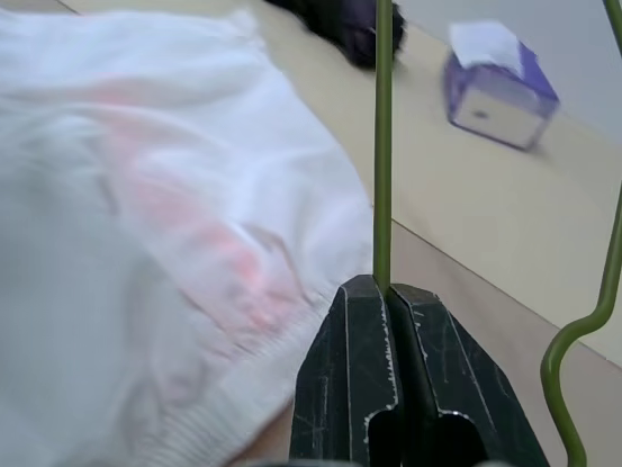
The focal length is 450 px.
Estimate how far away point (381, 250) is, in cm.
9.7
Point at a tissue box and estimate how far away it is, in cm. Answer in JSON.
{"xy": [507, 107], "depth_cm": 44.2}
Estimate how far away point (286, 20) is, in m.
0.494
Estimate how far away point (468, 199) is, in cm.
36.9
